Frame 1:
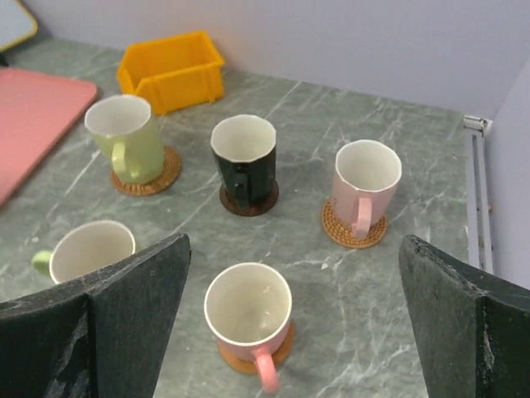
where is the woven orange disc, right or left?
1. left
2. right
1. left
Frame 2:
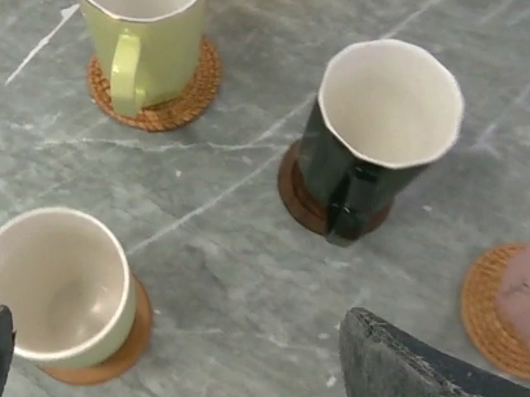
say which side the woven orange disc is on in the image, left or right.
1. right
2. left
1. right
